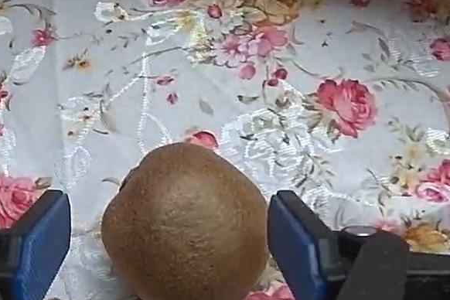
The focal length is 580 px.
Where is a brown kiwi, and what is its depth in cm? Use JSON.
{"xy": [185, 232], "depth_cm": 16.4}
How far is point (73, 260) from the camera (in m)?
0.199
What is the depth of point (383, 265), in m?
0.086
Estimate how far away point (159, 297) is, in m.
0.168
